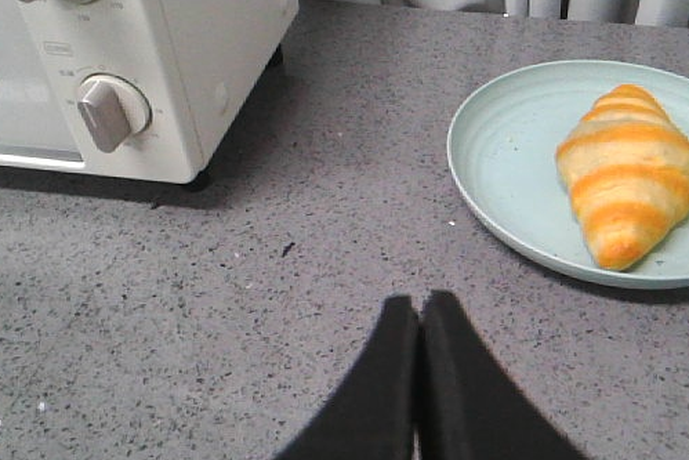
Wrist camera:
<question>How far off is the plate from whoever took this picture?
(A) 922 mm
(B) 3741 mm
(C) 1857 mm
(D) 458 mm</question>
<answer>(D)</answer>
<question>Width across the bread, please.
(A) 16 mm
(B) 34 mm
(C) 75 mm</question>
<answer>(C)</answer>
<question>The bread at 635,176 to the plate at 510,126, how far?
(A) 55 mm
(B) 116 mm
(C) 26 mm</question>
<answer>(B)</answer>
